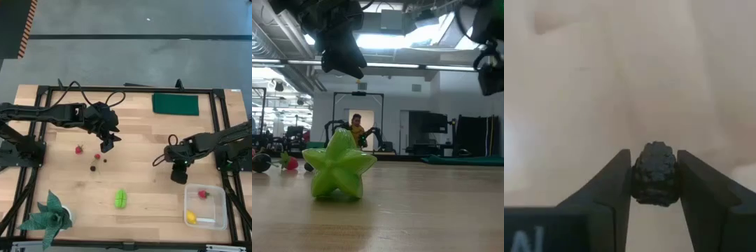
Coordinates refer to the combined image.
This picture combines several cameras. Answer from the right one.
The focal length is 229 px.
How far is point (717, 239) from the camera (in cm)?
6.3
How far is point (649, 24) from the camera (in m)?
0.132
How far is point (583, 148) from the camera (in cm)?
15.8
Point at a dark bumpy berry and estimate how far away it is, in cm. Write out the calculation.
Position in the image: (654, 168)
Opposite edges: (654, 204), (657, 142)
Apparent span = sqrt((657 - 654)**2 + (204 - 142)**2) = 62 px
Actual span ~ 2.8 cm
Distance from the camera = focal length * actual span / apparent span = 229 * 2.8 / 62 = 10.3 cm
